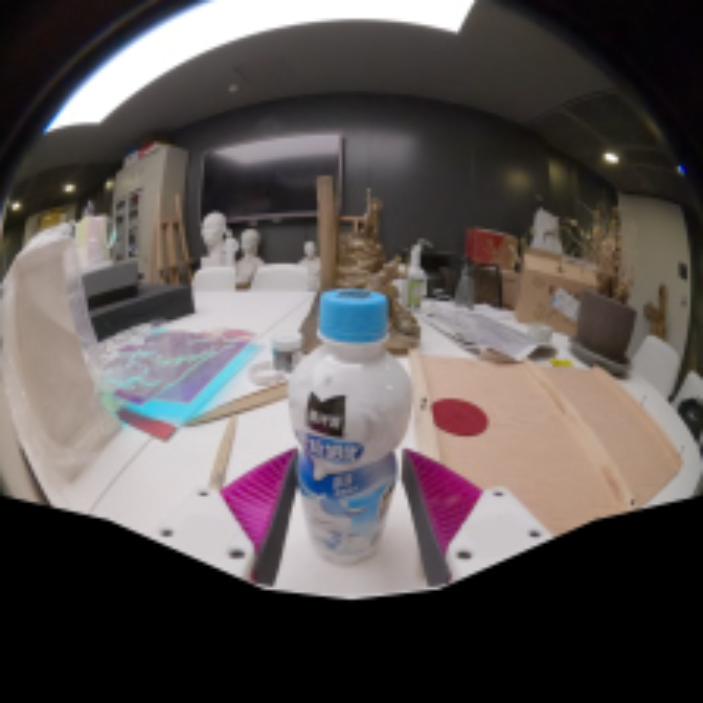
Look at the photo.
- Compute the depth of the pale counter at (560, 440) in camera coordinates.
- Approx. 29.7 cm
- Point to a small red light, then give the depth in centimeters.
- I can't find the small red light in this picture.
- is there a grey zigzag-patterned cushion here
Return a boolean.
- False
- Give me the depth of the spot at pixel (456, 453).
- Approx. 29.7 cm
